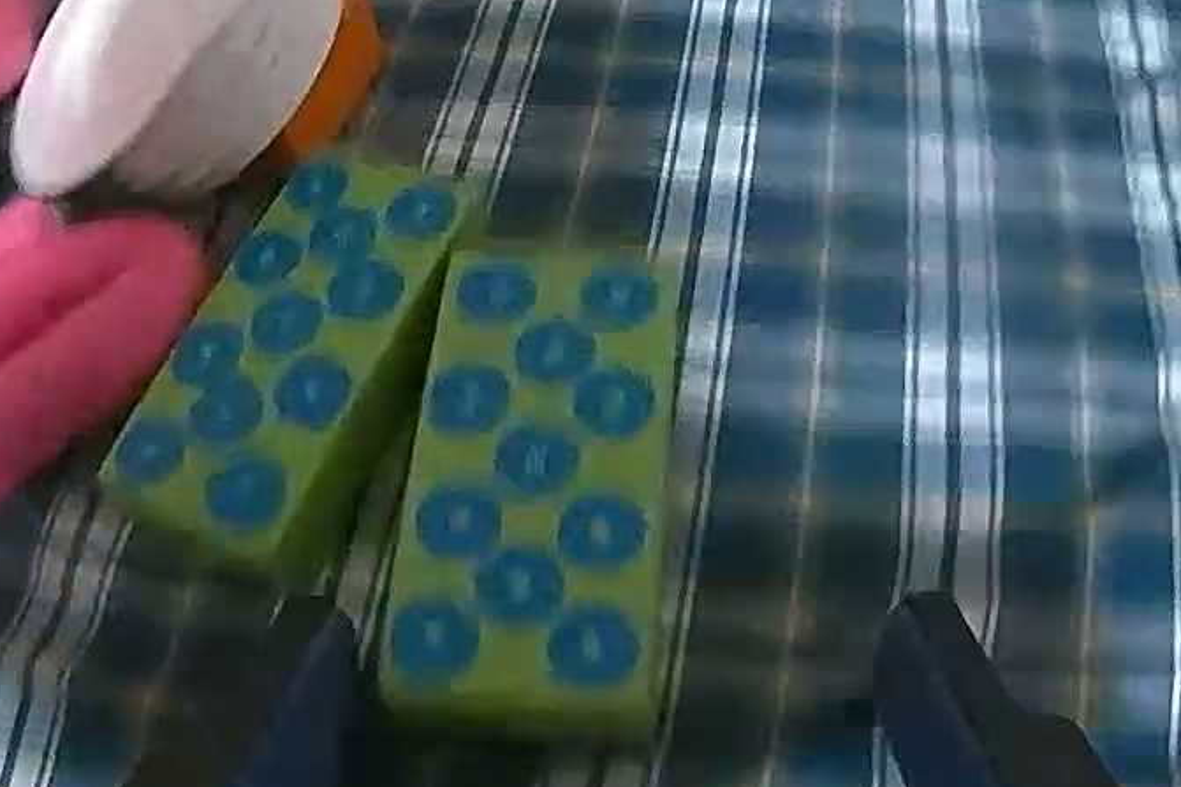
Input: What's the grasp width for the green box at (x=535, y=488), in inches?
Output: 1.2 inches
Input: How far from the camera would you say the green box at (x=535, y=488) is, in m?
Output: 0.123 metres
